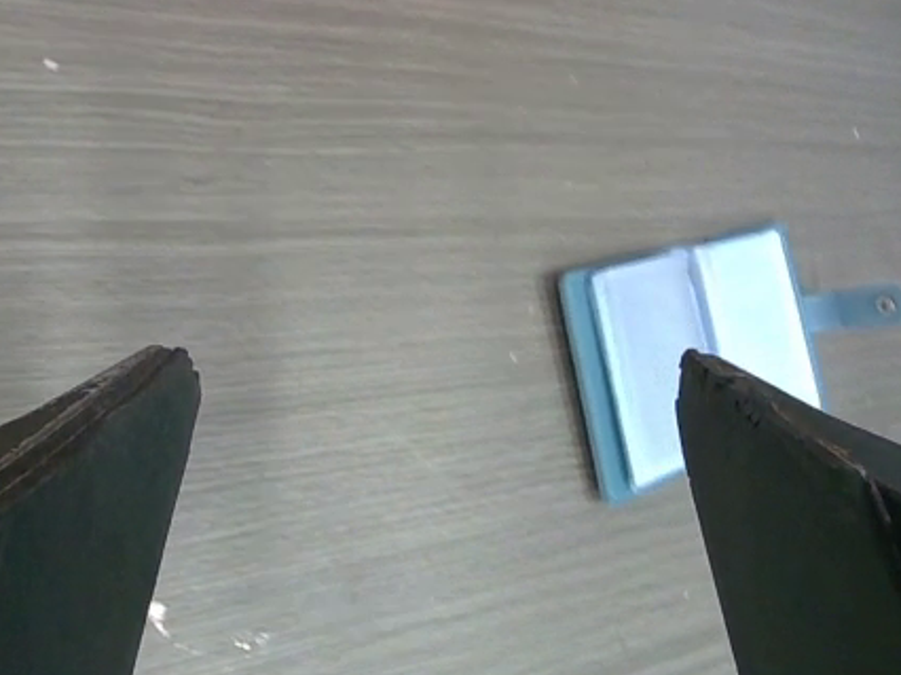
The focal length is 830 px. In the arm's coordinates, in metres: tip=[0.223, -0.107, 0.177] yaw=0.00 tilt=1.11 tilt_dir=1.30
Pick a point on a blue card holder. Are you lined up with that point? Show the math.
Blue card holder: pixel (726, 295)
Where the gripper would land if lowered vertically: (213, 383)
Offset right in the picture ~ 0.242 m
Offset up in the picture ~ 0.045 m
Picture right, in the arm's axes = (cos(yaw), sin(yaw)) = (cos(0.00), sin(0.00)) = (1.000, 0.000)
Picture up, in the arm's axes = (-sin(yaw), cos(yaw)) = (0.000, 1.000)
Move = offset right * picture right + offset up * picture up = 0.242 * (1.000, 0.000) + 0.045 * (0.000, 1.000) = (0.242, 0.045) m
Target = tip + move = (0.223, -0.107) + (0.242, 0.045) = (0.465, -0.062) m
Length of the move = sqrt(0.242**2 + 0.045**2) = 0.246 m
Lined up (within 0.02 m)? 0.246 >= 0.02, so no
